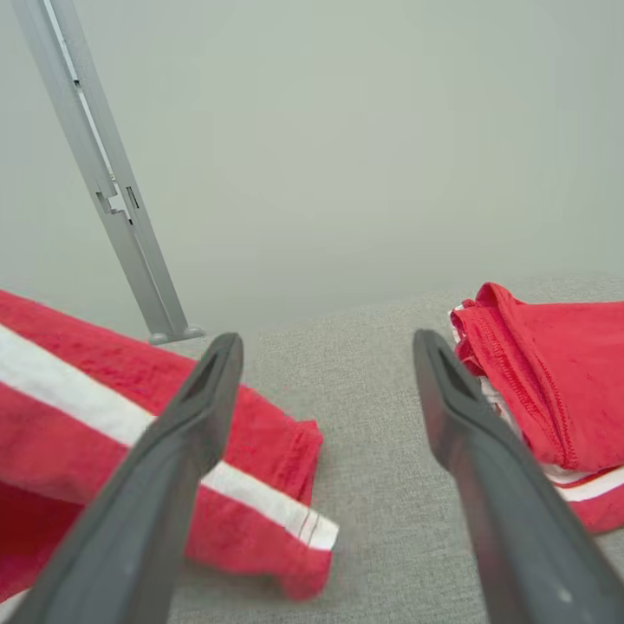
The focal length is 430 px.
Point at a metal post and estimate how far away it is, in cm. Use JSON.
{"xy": [82, 133], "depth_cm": 64.3}
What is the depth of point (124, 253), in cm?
73.1
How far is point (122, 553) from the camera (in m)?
0.058
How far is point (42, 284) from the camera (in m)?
0.749
